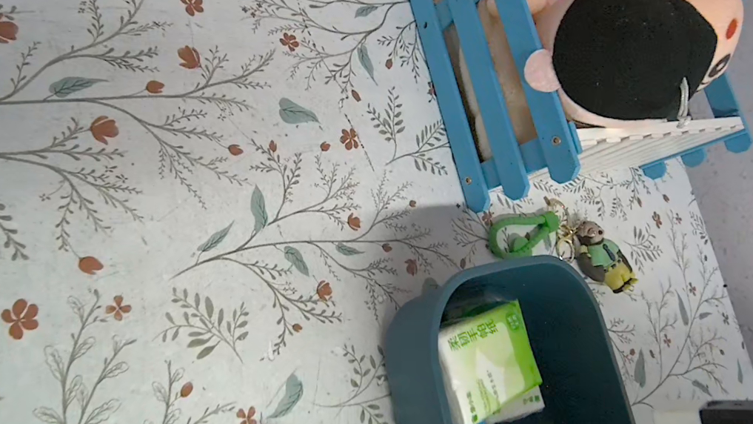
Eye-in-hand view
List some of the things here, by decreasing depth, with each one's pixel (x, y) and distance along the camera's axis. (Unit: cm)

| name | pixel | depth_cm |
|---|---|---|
| small toy figurine | [598, 257] | 46.4 |
| green keychain | [544, 225] | 45.8 |

